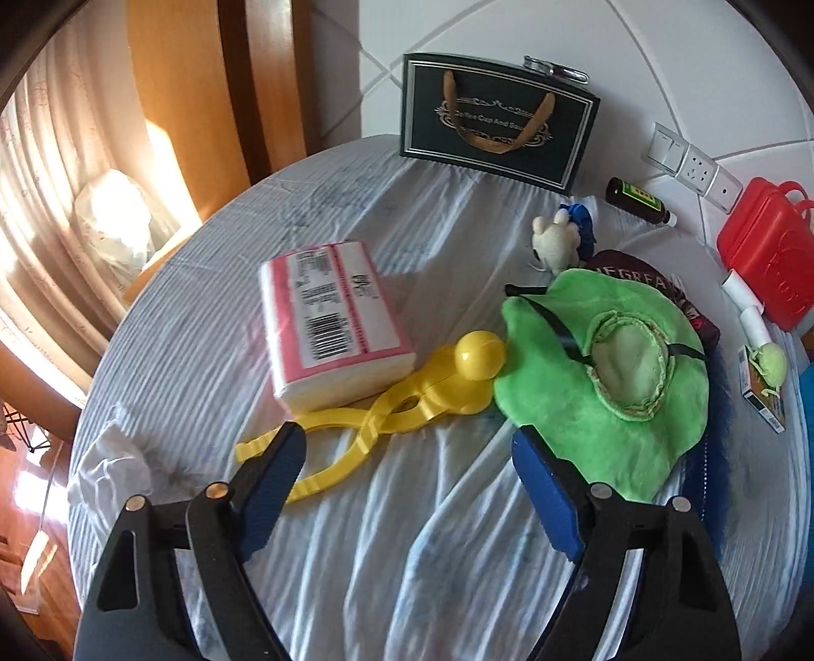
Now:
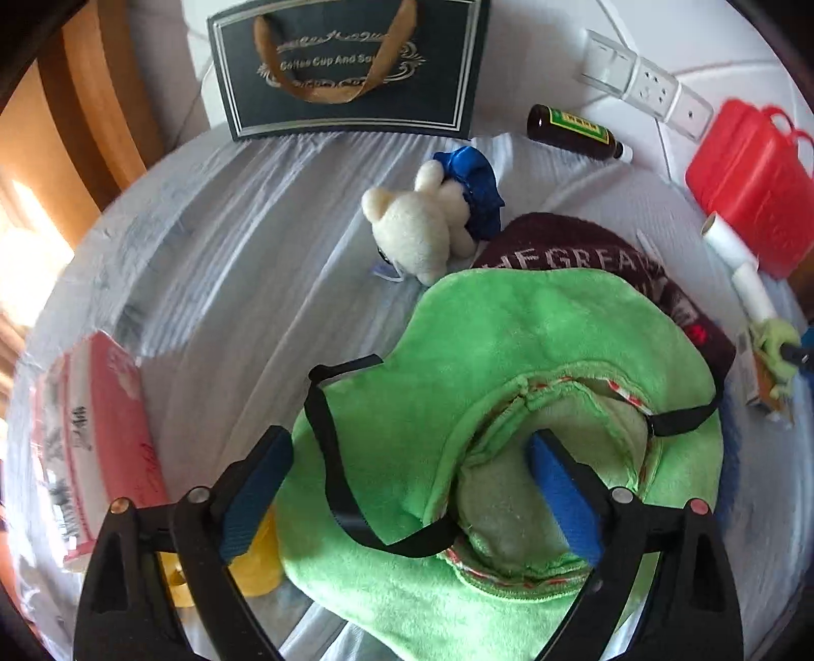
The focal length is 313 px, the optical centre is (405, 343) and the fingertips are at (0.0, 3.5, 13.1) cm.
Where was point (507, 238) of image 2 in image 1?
[598, 260]
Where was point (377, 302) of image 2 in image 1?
[531, 279]
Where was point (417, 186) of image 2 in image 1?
[556, 221]
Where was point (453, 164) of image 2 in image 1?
[573, 213]
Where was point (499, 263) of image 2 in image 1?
[596, 270]
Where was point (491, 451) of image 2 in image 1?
[603, 336]
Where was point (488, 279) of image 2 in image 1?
[593, 274]
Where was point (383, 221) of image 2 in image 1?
[543, 235]
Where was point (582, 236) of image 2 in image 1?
[638, 266]
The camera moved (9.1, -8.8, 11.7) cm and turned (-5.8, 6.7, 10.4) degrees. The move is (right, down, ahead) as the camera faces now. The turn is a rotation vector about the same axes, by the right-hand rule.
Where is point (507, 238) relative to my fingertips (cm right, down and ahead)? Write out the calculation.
Match in image 1: (598, 260)
Lens distortion: too large to triangulate
Estimated depth ≈ 17.3 cm
Right of the camera ≈ 6.1 cm
Down from the camera ≈ -6.3 cm
From the fingertips = (right, down, depth) - fingertips = (6.1, -6.3, 17.3) - (0.0, 3.5, 13.1) = (6.1, -9.8, 4.2) cm
Would the fingertips close on that exact spot? no
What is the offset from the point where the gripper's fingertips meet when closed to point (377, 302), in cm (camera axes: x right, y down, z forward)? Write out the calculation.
Match in image 1: (531, 279)
Lens distortion: too large to triangulate
Estimated depth ≈ 17.0 cm
Right of the camera = (x - centre x) * depth / focal length = (377 - 405) * 17.0 / 313 = -1.5 cm
Down from the camera = (y - centre y) * depth / focal length = (302 - 343) * 17.0 / 313 = -2.2 cm
From the fingertips = (right, down, depth) - fingertips = (-1.5, -2.2, 17.0) - (0.0, 3.5, 13.1) = (-1.5, -5.7, 3.9) cm
Would the fingertips close on that exact spot? no
